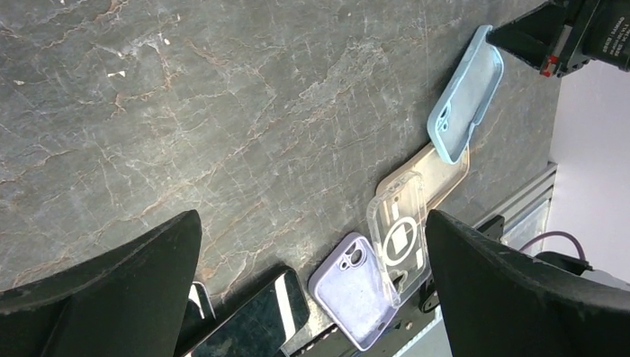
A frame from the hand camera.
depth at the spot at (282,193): 12 in
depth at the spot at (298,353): 15 in
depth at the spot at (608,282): 17 in
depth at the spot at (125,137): 9 in
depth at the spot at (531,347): 3 in
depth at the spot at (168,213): 10 in
